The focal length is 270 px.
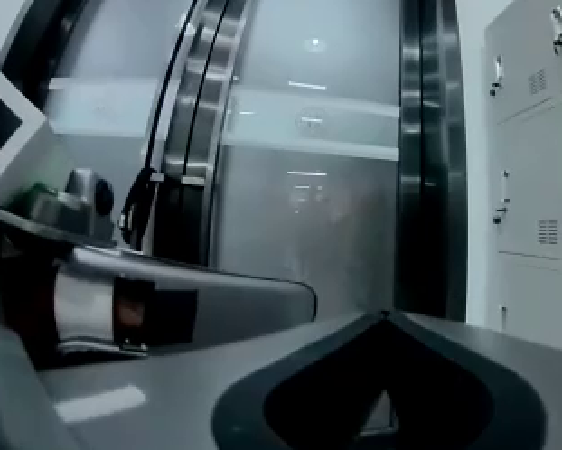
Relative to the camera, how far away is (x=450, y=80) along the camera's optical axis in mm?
722

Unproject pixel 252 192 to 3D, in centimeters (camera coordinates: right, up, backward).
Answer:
(-10.5, 11.4, -101.7)

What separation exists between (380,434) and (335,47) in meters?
1.624

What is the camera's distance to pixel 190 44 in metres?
1.008

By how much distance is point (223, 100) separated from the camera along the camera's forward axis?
1.000 metres

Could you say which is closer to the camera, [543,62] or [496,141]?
[543,62]

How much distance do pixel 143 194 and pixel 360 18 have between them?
1.107 meters

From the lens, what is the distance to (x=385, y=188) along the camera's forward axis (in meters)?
0.966

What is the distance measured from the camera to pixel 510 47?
1.795 ft

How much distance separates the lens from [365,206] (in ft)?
3.197

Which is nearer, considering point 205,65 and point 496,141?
point 496,141

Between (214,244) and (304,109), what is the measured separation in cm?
59.3

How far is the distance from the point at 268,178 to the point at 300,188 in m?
0.123

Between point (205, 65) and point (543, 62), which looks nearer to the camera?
point (543, 62)

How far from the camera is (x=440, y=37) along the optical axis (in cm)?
74.5

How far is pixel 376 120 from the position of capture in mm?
968

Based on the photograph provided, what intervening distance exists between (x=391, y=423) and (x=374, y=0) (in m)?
1.879

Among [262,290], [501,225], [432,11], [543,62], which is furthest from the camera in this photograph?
[432,11]

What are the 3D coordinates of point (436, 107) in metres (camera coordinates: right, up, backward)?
(0.538, 0.427, -0.810)

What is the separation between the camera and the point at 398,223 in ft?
3.140

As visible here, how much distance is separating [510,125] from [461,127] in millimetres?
167

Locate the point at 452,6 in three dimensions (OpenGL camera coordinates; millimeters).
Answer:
(606, 875, -714)

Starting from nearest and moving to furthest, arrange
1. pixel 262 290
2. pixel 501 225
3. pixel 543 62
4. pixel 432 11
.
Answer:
pixel 262 290, pixel 543 62, pixel 501 225, pixel 432 11
